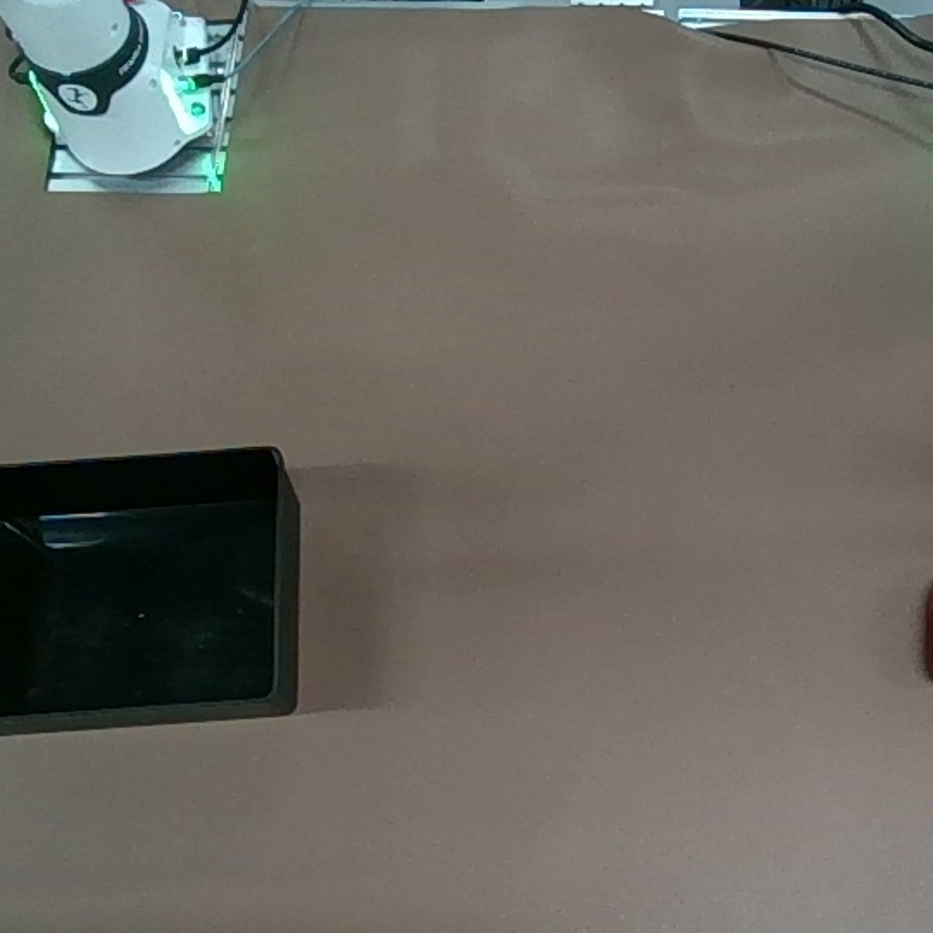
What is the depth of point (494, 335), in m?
1.200
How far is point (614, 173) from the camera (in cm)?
125.7
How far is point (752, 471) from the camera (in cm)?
114.6
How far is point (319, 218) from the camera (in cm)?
124.6
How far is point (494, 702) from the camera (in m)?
1.072
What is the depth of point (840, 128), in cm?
127.4
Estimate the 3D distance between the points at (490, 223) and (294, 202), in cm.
22.3
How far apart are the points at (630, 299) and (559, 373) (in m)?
0.117
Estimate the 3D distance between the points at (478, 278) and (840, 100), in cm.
47.3
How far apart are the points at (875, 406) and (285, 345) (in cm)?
62.6
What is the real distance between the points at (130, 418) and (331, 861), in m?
0.509
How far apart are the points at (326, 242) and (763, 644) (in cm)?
64.5
